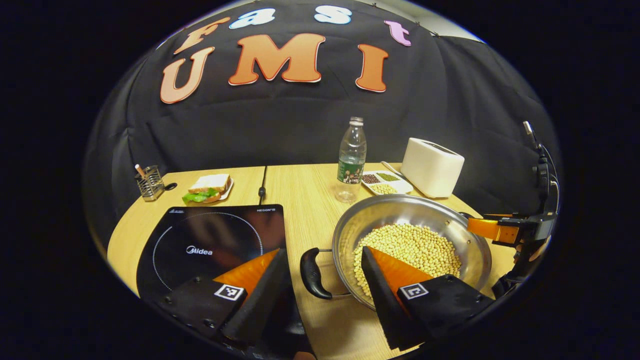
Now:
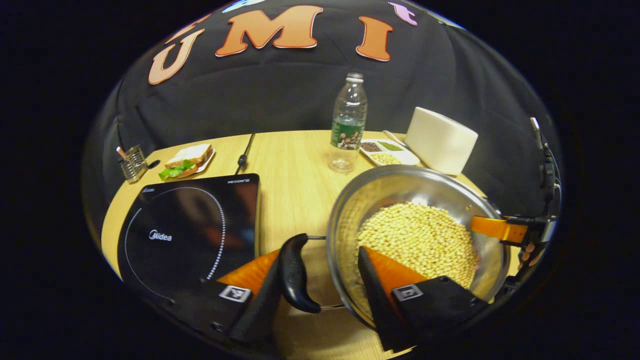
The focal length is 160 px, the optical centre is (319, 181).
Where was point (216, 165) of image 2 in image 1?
[236, 195]
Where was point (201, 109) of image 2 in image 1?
[217, 139]
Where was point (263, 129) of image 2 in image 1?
[275, 161]
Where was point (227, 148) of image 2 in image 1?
[244, 179]
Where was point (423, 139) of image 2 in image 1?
[416, 168]
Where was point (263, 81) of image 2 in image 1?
[275, 117]
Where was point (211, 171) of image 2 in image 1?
[232, 199]
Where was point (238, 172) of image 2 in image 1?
[260, 202]
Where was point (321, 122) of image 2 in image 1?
[327, 155]
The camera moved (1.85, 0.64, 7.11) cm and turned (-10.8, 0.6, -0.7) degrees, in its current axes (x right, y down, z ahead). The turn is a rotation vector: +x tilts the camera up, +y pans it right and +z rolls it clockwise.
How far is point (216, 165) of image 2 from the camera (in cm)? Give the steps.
In image 1: (236, 195)
Lens distortion: too large to triangulate
Depth ~ 33.7 cm
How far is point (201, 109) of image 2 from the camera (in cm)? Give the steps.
In image 1: (217, 139)
Lens distortion: too large to triangulate
Depth ~ 40.9 cm
